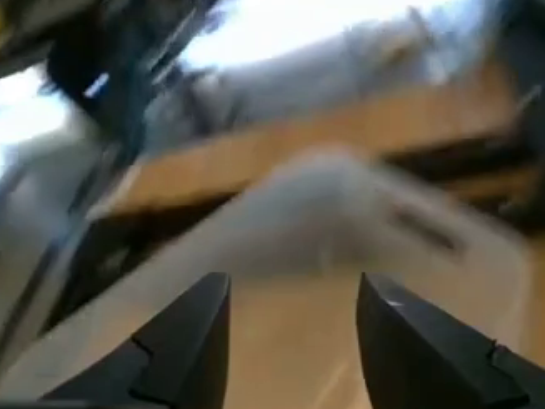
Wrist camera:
depth of the point at (142,60)
Measure in feet. Just the number. 6.7
What's the z-distance of the point at (150,127) from the camera? Measure in feet. Just the number. 7.2
closest to cam between the point at (195,378) and the point at (379,67)? point at (195,378)
How far does the point at (15,187) lie from the point of view of this shot? Measure in feet. Just the number. 8.6
How far would I have to move to get from the point at (15,187) to the point at (379,67) in a straight line? Measure in feet. Just the number. 6.0
Along the viewing direction, how far away is the point at (357,199)? Measure in feet. Just the number. 0.9
What's the camera depth reading for the point at (142,100)? Measure in feet. Just the number. 6.9
